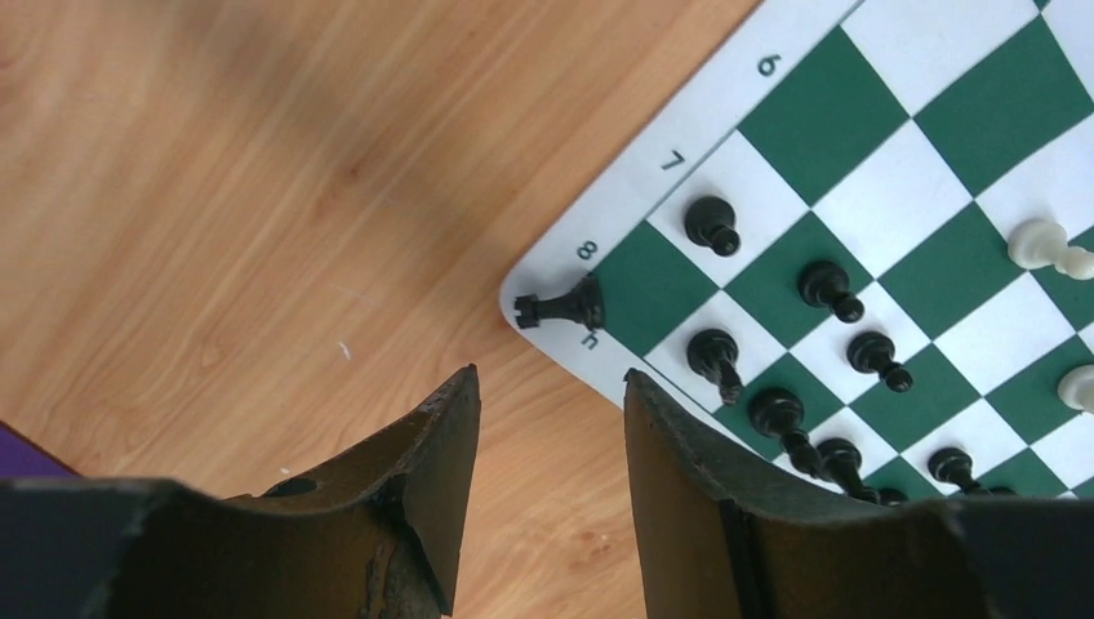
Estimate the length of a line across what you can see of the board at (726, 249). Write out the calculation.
Actual span ≈ 15.8 cm
Edges: (530, 249), (1006, 249)
Span in pixels = 1006 - 530 = 476 px
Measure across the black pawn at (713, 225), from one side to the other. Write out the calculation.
Actual span ≈ 1.5 cm
Edges: (704, 245), (726, 201)
Span in pixels = √((726 - 704)² + (245 - 201)²) = 49 px
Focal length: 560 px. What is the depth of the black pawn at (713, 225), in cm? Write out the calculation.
Depth = focal length · actual span / span in pixels = 560 · 1.5 / 49 = 17.1 cm
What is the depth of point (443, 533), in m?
0.10
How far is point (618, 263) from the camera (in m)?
0.18
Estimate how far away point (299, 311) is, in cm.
18.8
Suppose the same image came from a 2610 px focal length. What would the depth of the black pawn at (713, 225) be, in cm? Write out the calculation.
Depth = focal length · actual span / span in pixels = 2610 · 1.5 / 49 = 79.9 cm
